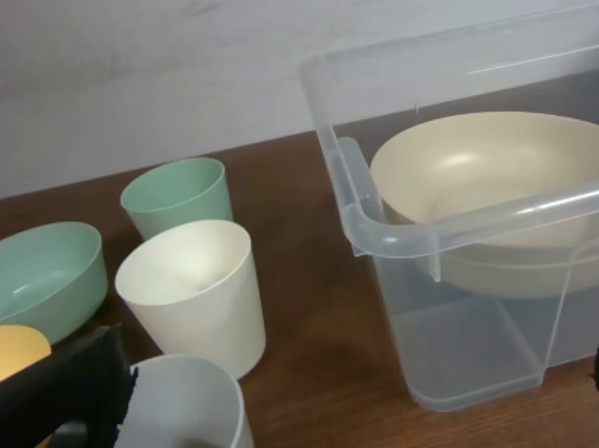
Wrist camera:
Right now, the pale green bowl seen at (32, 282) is 17.0 inches from the gripper tips.
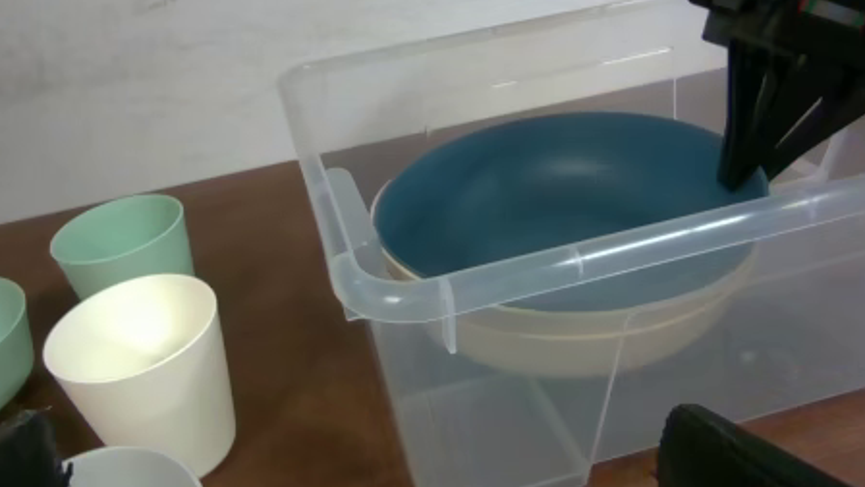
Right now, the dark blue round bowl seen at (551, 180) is 14.1 inches from the gripper tips.
